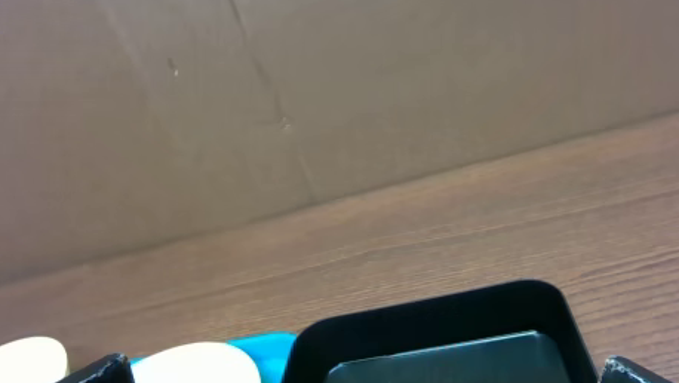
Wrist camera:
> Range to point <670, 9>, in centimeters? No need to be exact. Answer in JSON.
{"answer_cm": 49}
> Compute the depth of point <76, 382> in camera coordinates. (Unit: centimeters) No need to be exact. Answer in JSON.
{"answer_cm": 8}
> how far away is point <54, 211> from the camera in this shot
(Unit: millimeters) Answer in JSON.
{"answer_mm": 719}
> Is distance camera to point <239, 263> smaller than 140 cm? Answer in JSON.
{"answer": true}
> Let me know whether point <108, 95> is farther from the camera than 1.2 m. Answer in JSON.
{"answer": false}
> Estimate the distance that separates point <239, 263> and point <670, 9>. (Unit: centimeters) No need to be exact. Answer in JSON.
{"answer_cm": 55}
